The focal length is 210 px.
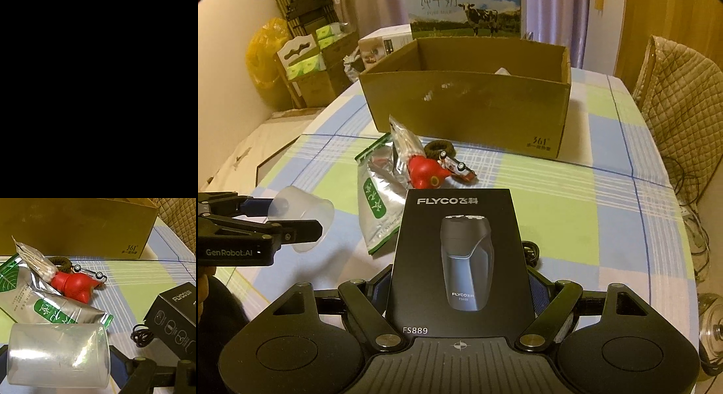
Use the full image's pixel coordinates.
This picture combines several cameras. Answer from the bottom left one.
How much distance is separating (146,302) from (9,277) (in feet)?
0.762

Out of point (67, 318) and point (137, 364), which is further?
point (67, 318)

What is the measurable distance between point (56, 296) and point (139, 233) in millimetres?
226

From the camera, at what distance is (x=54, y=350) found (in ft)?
0.418

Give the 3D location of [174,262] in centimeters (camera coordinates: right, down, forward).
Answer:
(19.4, -8.1, 49.2)

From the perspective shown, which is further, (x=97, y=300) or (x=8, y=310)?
(x=97, y=300)

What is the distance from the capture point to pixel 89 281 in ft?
1.006

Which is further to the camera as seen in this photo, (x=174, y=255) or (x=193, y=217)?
(x=193, y=217)

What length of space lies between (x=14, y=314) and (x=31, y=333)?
0.144 meters

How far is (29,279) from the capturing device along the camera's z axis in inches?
11.18

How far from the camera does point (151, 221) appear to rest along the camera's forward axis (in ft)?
1.249

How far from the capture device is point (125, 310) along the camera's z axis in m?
0.339

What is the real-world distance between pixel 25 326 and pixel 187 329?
14.5 cm

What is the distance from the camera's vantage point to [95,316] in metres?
0.265

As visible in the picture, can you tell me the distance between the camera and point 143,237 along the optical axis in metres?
0.406

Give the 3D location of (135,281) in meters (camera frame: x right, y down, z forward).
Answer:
(0.072, -0.028, 0.399)

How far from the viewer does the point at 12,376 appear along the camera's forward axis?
11.9cm
